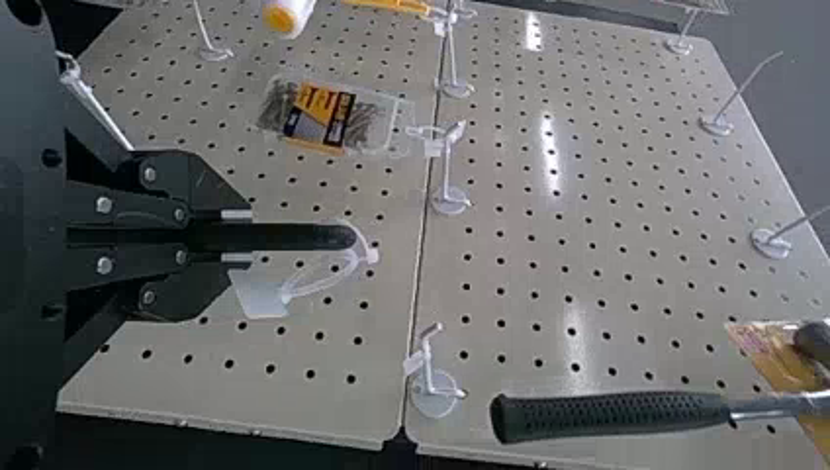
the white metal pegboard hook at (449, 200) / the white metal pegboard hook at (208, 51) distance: 34.0 centimeters
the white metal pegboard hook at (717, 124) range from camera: 51.7 centimeters
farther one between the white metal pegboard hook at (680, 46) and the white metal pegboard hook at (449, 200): The white metal pegboard hook at (680, 46)
